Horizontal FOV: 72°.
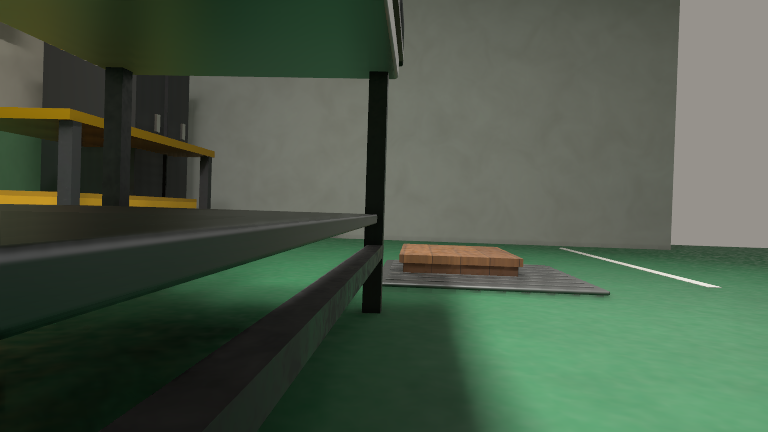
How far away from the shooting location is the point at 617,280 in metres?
2.801

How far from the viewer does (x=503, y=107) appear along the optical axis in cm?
582.5

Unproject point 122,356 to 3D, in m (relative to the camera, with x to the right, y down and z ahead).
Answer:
(-0.566, 0.304, 1.141)

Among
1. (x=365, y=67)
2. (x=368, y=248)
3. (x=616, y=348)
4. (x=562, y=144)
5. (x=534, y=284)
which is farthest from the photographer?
(x=562, y=144)

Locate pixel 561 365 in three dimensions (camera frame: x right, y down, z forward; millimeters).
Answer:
(397, 334, 1179)

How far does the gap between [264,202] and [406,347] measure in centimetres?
493.8

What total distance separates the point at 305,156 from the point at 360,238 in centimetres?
111.7

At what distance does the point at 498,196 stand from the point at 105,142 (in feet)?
15.214

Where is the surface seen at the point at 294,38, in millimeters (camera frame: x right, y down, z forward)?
(-236, -469, 1392)

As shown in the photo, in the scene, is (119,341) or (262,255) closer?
(262,255)

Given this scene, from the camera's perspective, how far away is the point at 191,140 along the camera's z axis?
19.825ft

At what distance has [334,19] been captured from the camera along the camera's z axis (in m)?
1.242

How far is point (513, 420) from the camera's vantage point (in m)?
0.856

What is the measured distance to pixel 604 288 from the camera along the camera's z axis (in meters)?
2.471

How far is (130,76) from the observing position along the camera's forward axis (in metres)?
1.794

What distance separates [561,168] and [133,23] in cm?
516.7

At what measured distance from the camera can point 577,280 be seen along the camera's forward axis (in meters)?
2.540

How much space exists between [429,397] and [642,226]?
217.61 inches

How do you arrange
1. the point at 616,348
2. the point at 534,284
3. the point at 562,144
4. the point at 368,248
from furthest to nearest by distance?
the point at 562,144 > the point at 534,284 > the point at 368,248 > the point at 616,348

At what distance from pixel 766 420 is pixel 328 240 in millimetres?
4747

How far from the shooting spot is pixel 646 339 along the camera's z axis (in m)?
1.458

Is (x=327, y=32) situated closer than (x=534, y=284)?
Yes

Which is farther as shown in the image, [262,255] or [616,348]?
[616,348]
